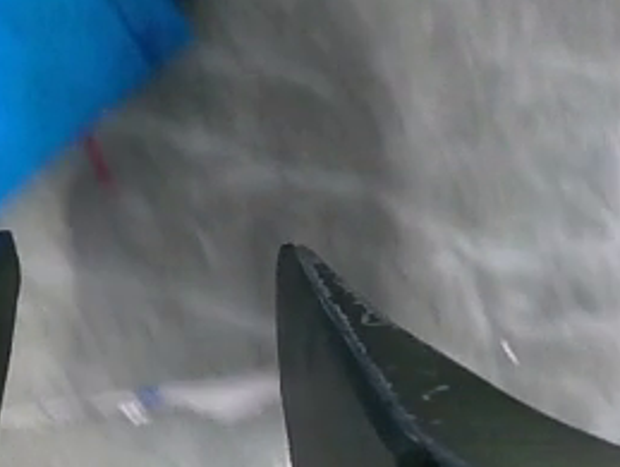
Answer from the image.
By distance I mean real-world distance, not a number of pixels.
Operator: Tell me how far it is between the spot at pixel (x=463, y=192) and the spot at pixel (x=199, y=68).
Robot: ~2.0 in.
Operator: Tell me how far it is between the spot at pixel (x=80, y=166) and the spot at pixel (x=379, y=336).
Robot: ~3.3 in.
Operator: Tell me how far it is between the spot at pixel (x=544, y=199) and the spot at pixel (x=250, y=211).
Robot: ~2.0 in.
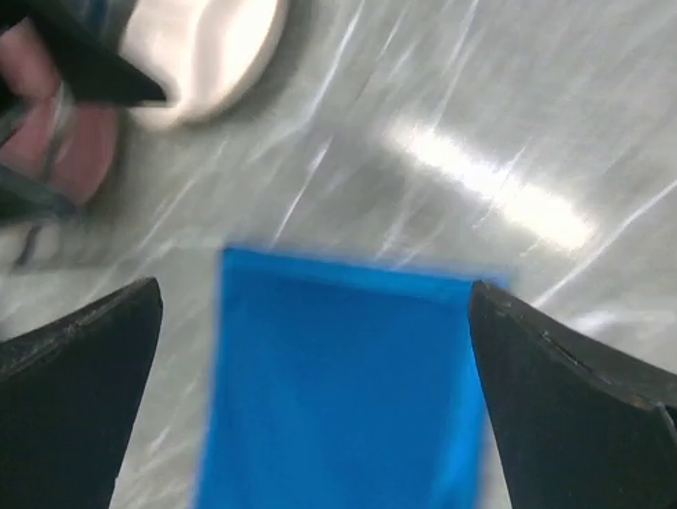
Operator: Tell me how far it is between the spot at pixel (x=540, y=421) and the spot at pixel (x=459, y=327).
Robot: ~10.0 in.
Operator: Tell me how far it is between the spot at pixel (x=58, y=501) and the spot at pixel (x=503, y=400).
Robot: ~3.6 in.
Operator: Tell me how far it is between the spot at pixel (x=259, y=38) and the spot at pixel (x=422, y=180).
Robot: ~7.4 in.
